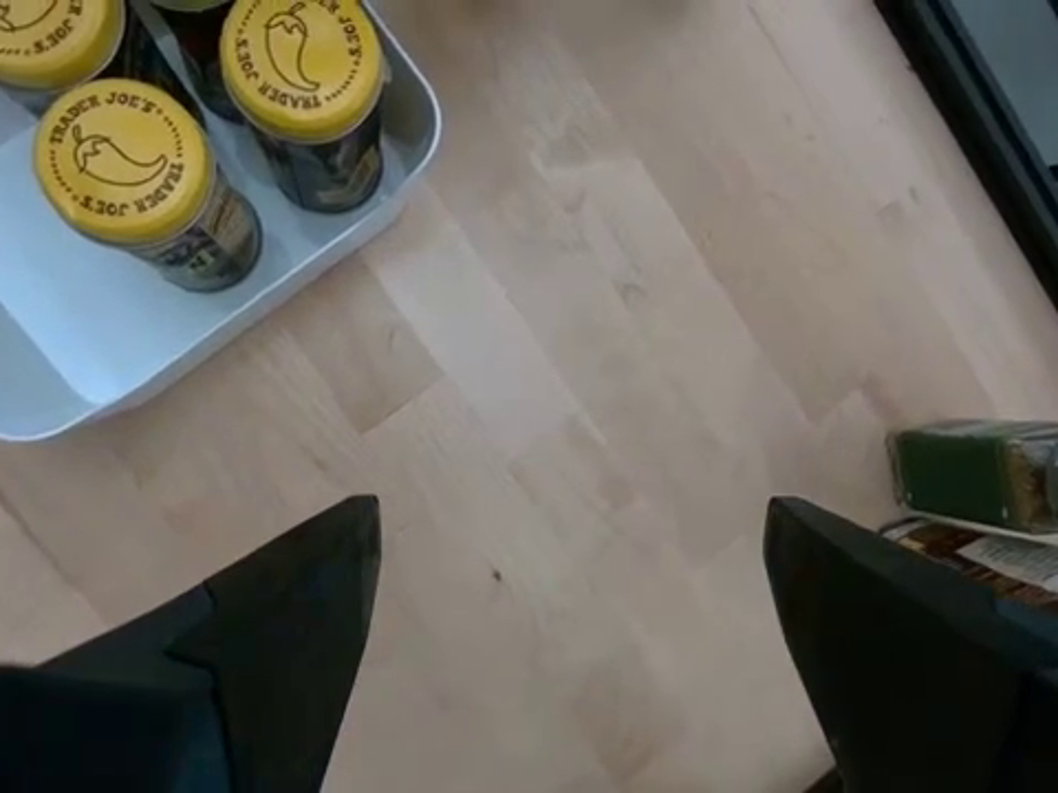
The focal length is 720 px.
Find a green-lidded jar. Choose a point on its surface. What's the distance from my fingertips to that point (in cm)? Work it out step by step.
Where the fingertips would meet: at (576, 524), depth ≈ 10.9 cm
Green-lidded jar: at (1039, 476), depth ≈ 28.8 cm
Ahead = object depth − fingertip depth = 28.8 − 10.9 = 17.9 cm
Right of the fingertips ≈ 20.6 cm
Down from the fingertips ≈ 1.2 cm
Straight-line distance = √(ahead² + right² + down²) = √(17.9² + 20.6² + 1.2²) = 27.3 cm
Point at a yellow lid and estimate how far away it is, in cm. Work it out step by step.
Pixel: (122, 155)
Edges: (66, 220), (179, 106)
Span in pixels = √((179 − 66)² + (220 − 106)²) = 161 px
Physical span ≈ 4.8 cm
Distance from the camera = focal length × physical span / span in pixels = 720 × 4.8 / 161 = 21.5 cm
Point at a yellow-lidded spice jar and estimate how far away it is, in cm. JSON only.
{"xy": [40, 45], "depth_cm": 20.7}
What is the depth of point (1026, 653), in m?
0.061
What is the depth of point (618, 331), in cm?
35.2
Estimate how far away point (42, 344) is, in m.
0.307
